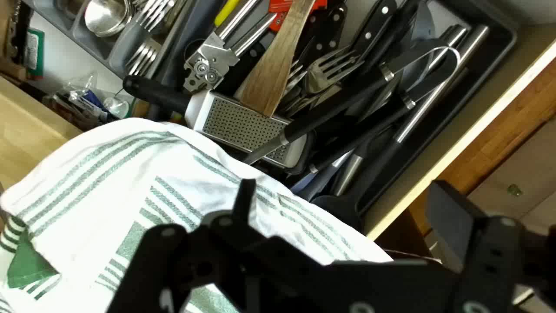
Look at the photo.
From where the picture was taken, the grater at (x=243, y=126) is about 433 mm away.
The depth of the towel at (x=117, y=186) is 324 mm.
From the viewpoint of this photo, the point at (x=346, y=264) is 97 mm away.
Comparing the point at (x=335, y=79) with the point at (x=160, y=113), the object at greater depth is the point at (x=160, y=113).
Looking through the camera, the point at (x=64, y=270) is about 332 mm away.
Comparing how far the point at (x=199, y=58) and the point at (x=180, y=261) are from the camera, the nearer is the point at (x=180, y=261).
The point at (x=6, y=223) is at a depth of 346 mm.
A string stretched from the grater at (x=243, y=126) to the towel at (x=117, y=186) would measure 175 mm.
